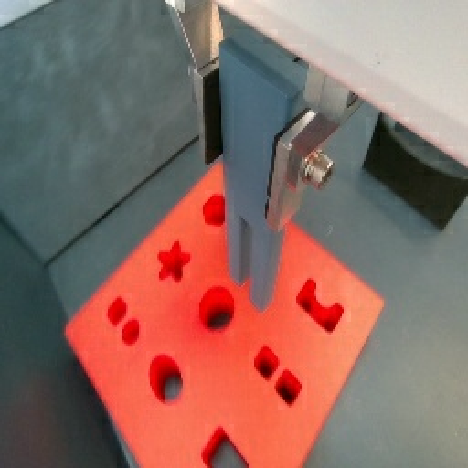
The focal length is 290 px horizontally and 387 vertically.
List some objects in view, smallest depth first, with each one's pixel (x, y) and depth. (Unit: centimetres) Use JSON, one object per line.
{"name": "red shape sorter board", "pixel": [178, 353], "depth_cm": 27.4}
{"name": "black block", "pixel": [436, 185], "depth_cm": 34.4}

